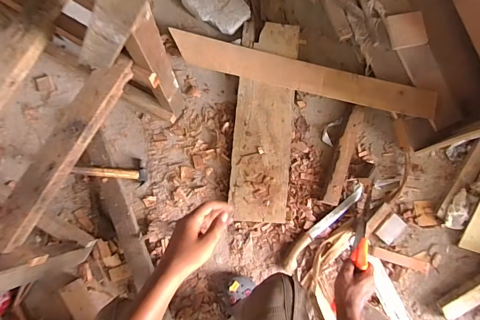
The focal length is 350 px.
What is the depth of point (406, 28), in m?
1.185
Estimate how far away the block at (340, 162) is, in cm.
116.3
